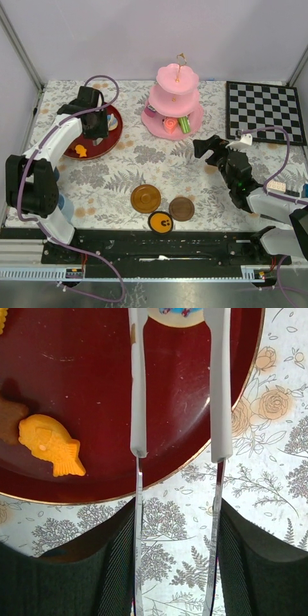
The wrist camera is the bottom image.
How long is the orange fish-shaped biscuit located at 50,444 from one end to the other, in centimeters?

Looks like 6.4 cm.

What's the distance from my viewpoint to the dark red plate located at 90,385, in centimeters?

Estimated at 22.6 cm.

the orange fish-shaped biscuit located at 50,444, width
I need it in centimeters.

Just about 3.3 cm.

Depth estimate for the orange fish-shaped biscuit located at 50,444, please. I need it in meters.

Roughly 0.221 m.

